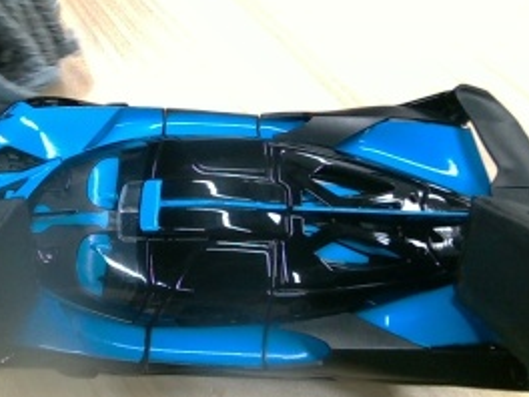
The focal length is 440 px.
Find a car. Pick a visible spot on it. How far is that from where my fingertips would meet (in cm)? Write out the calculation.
Where the fingertips would meet: pixel (238, 211), depth ≈ 11.2 cm
Car: pixel (249, 237), depth ≈ 9.0 cm
Forward = object depth - fingertip depth = 9.0 - 11.2 = -2.2 cm
Right of the fingertips ≈ 0.1 cm
Down from the fingertips ≈ 0.4 cm
Distance = √(forward² + right² + down²) = √((-2.2)² + 0.1² + 0.4²) = 2.2 cm
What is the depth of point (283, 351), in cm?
8.9
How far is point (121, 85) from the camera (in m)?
0.15
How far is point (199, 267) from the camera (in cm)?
9.0
